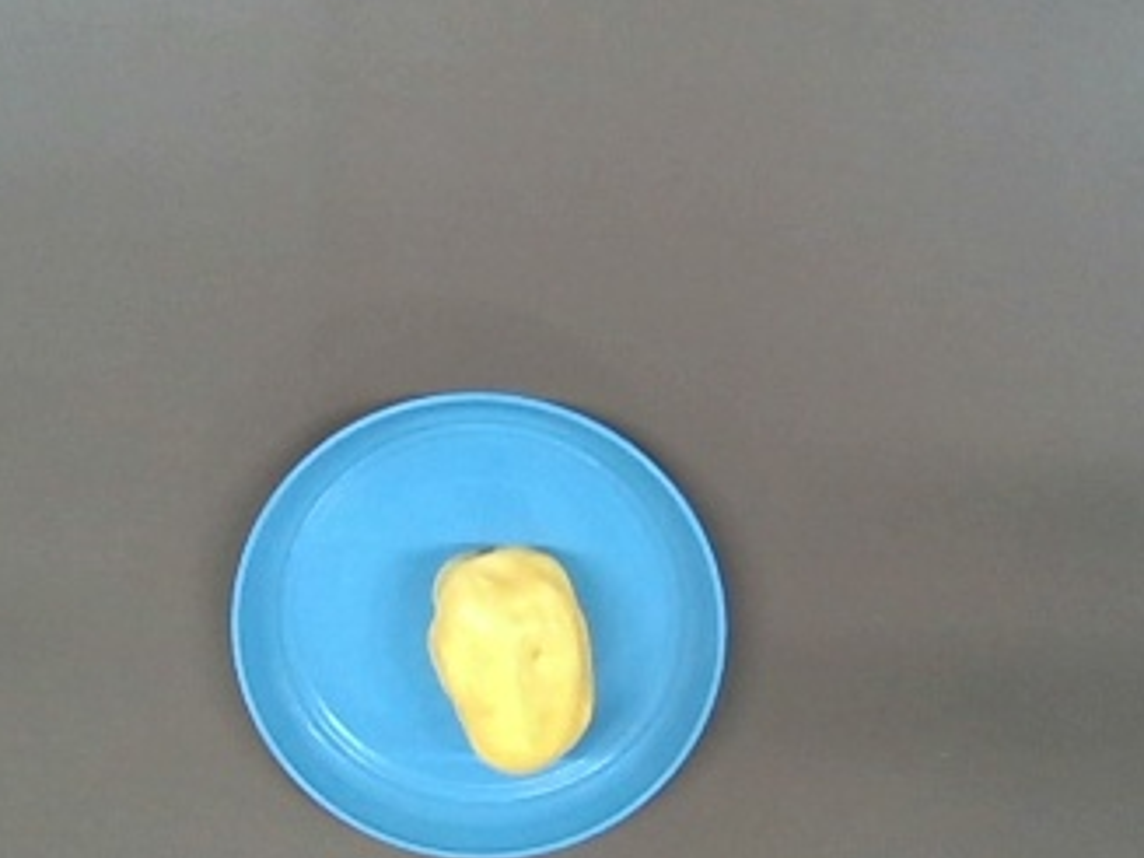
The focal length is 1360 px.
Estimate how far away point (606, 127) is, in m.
0.521
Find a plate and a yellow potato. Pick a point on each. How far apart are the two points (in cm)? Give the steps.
Plate: pixel (435, 478), depth ≈ 54.4 cm
Yellow potato: pixel (505, 642), depth ≈ 51.0 cm
Difference in the image plane ≈ 6.8 cm
Depth difference = 54.4 − 51.0 = 3.4 cm
Distance = √(difference in the image plane² + depth difference²) = √(6.8² + 3.4²) = 7.6 cm
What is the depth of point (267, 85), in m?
0.520
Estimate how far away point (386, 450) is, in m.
0.540
